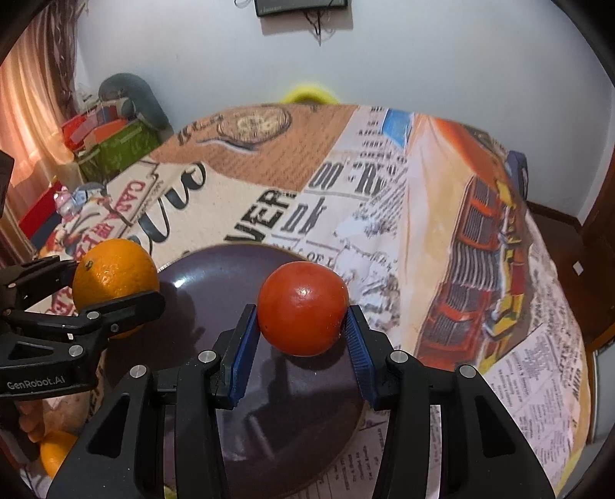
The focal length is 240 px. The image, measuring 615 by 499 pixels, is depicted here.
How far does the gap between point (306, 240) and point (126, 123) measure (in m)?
1.48

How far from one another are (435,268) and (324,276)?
0.12 m

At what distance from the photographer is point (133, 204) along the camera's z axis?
0.29 meters

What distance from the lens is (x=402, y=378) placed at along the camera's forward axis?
0.06m

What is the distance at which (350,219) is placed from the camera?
0.735 ft

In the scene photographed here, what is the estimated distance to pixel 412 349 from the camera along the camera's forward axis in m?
0.14

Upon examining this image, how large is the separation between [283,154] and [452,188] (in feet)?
0.75

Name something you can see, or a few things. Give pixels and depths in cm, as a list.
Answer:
- dark purple plate [215, 276]: 18.3 cm
- tabletop [384, 184]: 24.6 cm
- red tomato [303, 308]: 9.9 cm

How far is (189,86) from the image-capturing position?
96.8cm

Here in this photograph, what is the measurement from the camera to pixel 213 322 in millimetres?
164

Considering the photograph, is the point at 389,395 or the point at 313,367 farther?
the point at 313,367

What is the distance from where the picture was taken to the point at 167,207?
0.847 feet

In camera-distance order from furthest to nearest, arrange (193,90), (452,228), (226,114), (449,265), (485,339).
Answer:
(193,90) → (226,114) → (452,228) → (449,265) → (485,339)

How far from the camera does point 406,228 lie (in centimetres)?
20.1

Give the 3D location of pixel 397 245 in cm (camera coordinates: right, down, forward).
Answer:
(8.3, -0.7, 19.2)

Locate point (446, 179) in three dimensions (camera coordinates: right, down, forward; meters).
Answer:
(0.172, -0.088, 0.231)

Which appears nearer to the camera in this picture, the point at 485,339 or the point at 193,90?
the point at 485,339

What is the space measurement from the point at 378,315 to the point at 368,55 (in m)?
1.11
